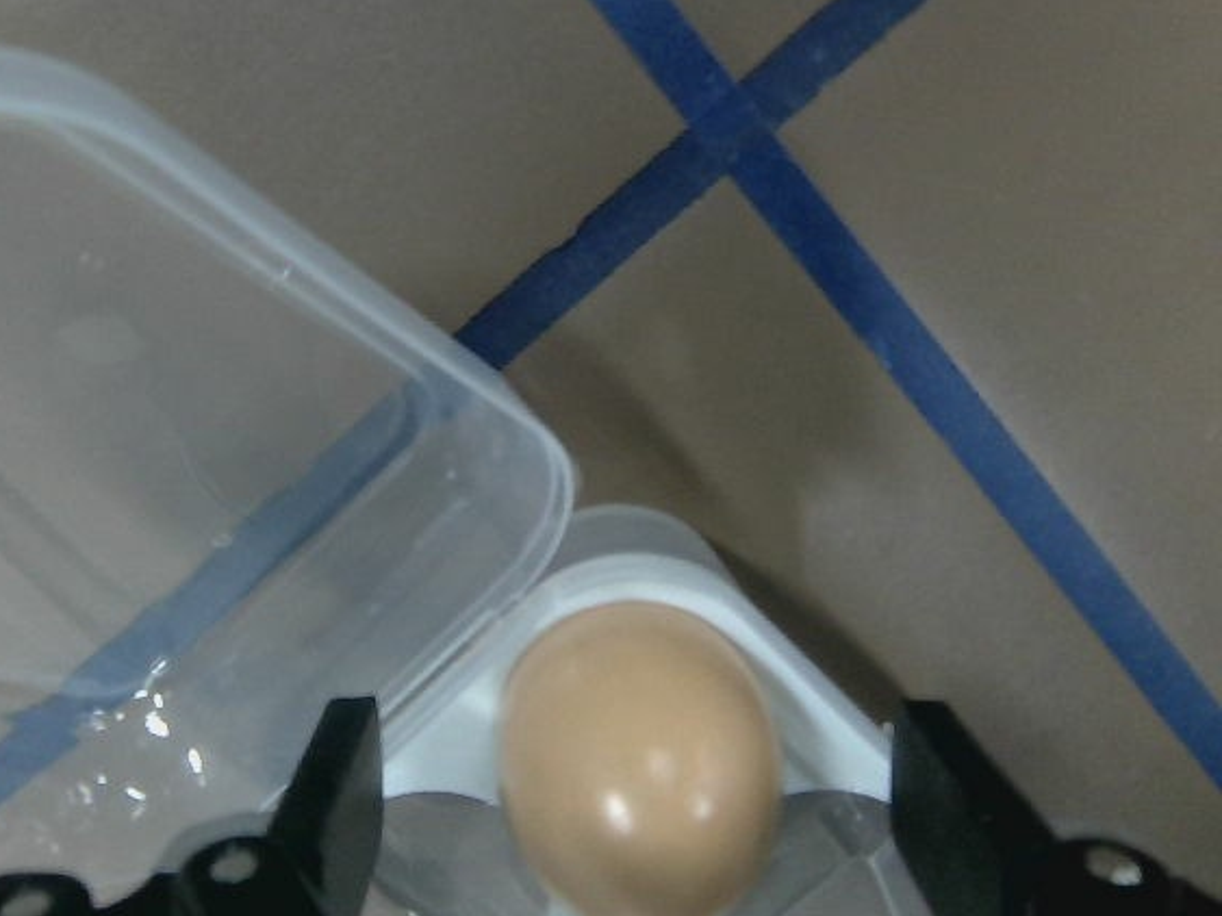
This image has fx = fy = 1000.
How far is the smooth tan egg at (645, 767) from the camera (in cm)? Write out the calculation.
Actual size ≈ 3.8 cm
Endpoints: (502, 767), (778, 767)
Size in the image = 778 - 502 = 276 px
Distance from the camera = focal length · actual size / size in the image = 1000 · 3.8 / 276 = 13.8 cm
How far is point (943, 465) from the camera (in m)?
0.181
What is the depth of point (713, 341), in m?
0.175
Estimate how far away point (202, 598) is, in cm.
18.2
